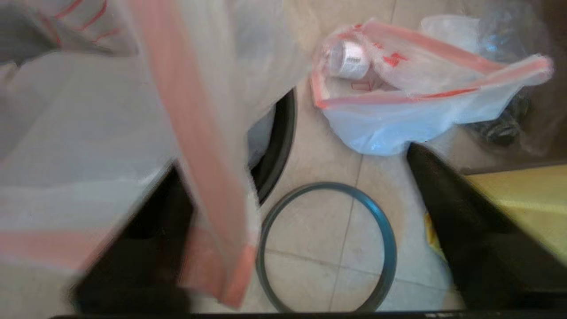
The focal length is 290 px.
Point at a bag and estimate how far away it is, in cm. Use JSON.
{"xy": [432, 87], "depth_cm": 38.7}
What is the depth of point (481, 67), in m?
0.366
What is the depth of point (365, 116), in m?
0.428
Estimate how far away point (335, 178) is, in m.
0.528
